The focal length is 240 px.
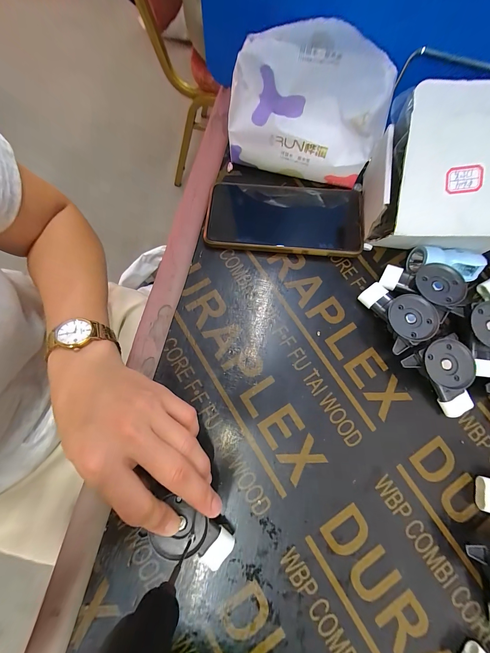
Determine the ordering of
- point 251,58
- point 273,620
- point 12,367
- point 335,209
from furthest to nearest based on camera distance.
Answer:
1. point 335,209
2. point 12,367
3. point 251,58
4. point 273,620

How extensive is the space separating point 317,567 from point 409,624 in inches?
3.01

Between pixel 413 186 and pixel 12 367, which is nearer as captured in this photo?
pixel 413 186

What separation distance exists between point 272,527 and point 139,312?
35.8 cm

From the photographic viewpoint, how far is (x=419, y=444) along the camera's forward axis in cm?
21.6

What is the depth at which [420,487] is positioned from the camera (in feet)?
0.682

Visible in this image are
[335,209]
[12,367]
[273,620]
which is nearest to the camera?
[273,620]

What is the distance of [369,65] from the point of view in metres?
0.205

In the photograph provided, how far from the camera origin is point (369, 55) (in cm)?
19.9

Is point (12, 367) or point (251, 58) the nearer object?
point (251, 58)

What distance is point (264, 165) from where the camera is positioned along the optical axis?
0.272 m

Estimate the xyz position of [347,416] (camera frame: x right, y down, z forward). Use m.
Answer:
(0.094, 0.082, 0.221)

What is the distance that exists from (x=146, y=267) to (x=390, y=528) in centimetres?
60.9

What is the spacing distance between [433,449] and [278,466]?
0.140m

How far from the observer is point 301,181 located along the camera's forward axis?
0.925ft

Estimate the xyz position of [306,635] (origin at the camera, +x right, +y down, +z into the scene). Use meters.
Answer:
(0.047, 0.233, 0.182)

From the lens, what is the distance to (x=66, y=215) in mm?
258

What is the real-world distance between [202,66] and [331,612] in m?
1.098

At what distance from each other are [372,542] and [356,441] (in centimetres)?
7.6

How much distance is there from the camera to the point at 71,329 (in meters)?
0.200

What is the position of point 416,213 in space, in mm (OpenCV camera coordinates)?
(142, -93, 199)

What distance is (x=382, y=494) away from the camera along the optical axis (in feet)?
0.677

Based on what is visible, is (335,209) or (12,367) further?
(335,209)
